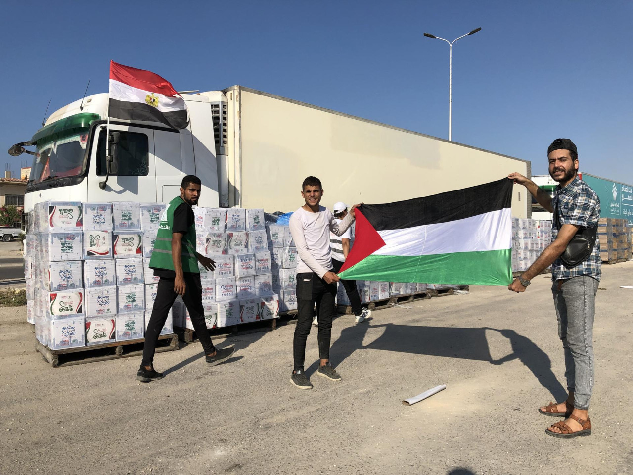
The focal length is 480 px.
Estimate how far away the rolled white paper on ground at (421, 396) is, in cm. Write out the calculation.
Endpoints: (403, 404), (446, 386)
Physical span ≈ 42.0 cm
Apparent span = √((446 − 403)² + (404 − 386)²) = 47 px
Depth = focal length × physical span ÷ apparent span = 480 × 42.0 ÷ 47 = 428.9 cm
